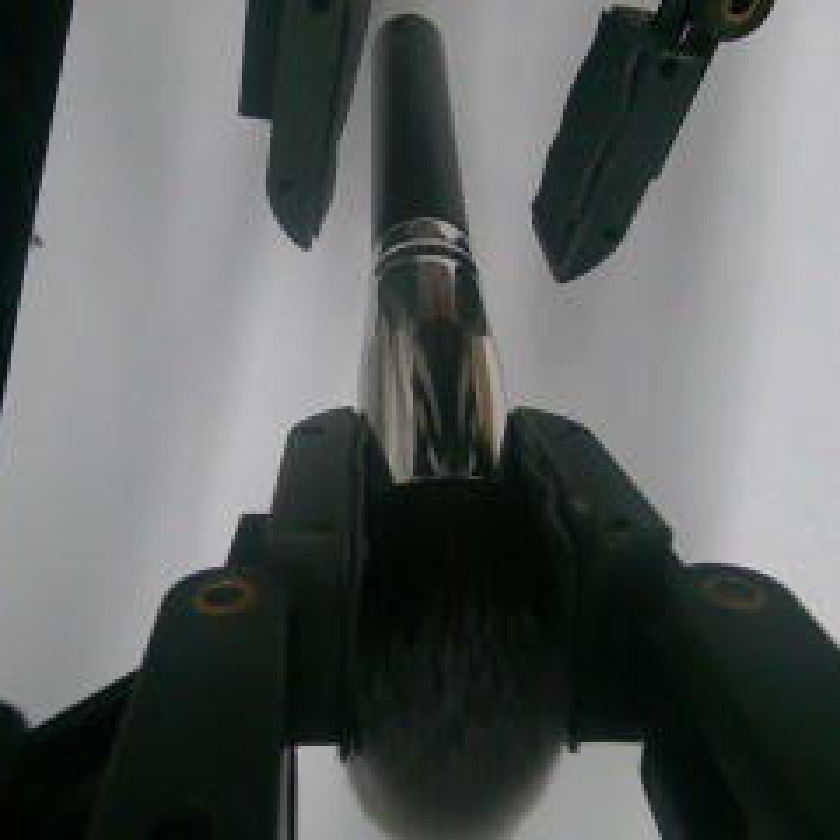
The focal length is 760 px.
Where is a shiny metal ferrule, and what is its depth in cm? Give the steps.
Location: (428, 362)
Endpoints: (365, 350), (495, 350)
Apparent size = 495 − 365 = 130 px
Real size ≈ 1.5 cm
Depth = focal length × real size / apparent size = 760 × 1.5 / 130 = 8.8 cm
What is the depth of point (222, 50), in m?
0.20
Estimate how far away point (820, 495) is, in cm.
22.2
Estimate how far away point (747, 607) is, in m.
0.07
